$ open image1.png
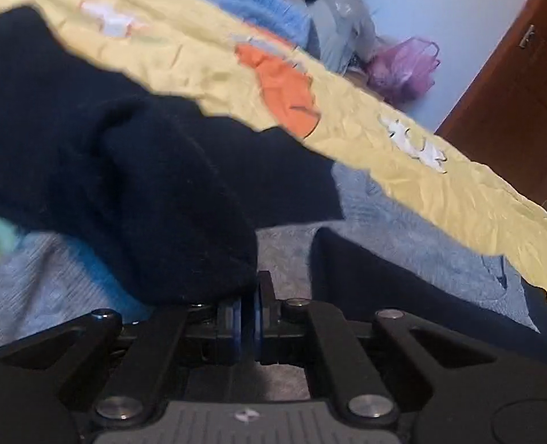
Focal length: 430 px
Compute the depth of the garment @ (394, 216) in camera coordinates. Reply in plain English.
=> Roughly 30.1 cm.
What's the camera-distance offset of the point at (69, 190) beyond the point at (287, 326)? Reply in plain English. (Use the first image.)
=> That's about 2.9 cm.
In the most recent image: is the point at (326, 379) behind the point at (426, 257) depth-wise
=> No.
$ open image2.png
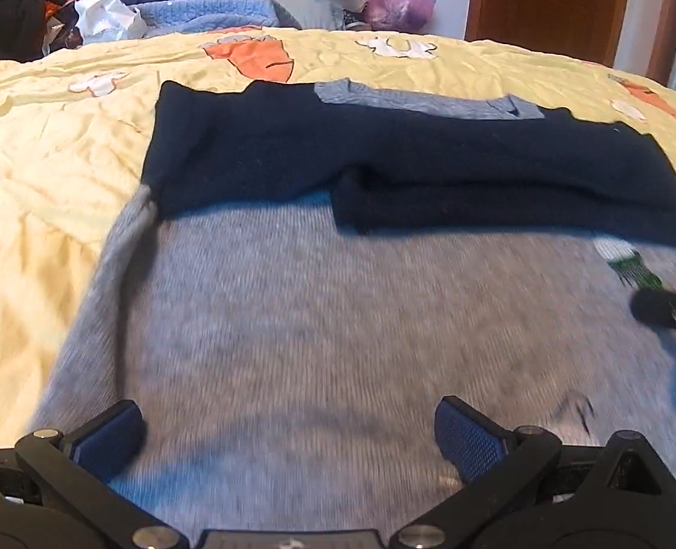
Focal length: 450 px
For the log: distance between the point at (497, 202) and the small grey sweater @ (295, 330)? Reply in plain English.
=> approx 13.7 cm
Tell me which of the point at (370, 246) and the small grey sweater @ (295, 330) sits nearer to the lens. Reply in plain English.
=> The small grey sweater @ (295, 330) is the nearer one.
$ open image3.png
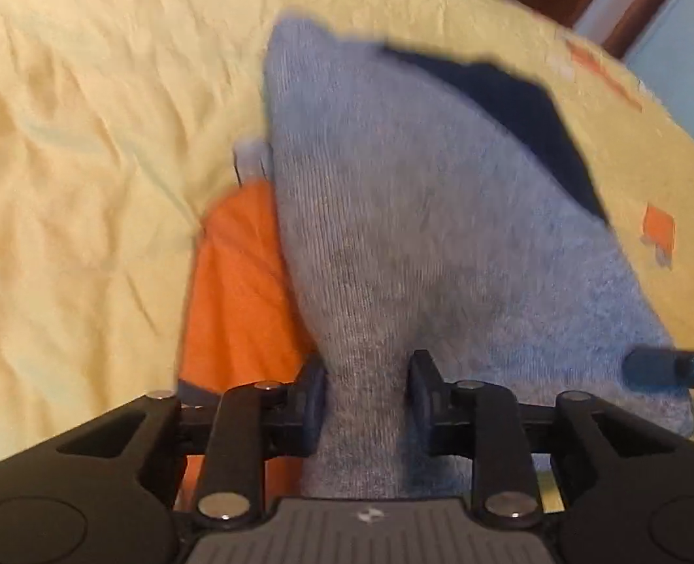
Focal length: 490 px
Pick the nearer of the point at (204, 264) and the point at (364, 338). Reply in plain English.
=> That's the point at (364, 338).
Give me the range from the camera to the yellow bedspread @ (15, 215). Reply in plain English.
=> It's roughly 15.2 cm from the lens.
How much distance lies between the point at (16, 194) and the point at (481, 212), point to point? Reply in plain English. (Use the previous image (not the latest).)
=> Estimated: 27.4 cm.
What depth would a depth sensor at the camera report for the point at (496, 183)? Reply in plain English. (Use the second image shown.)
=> That's 24.3 cm.
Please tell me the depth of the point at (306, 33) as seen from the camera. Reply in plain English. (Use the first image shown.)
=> Depth: 67.4 cm.
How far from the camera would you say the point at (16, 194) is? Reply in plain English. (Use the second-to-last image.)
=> 22.6 cm or so.
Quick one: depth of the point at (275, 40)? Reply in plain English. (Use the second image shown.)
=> Roughly 48.3 cm from the viewpoint.
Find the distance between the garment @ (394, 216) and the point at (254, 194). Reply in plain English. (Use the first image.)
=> My estimate is 12.5 cm.
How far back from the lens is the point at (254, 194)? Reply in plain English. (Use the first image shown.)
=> 22.4 cm or so.
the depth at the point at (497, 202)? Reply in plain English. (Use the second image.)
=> The depth is 23.3 cm.
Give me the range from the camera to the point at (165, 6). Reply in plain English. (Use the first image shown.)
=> About 38.9 cm.
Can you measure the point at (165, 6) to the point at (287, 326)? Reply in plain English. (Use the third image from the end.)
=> The distance is about 39.2 cm.
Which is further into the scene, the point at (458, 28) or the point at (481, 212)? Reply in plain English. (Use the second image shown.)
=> It's the point at (458, 28).
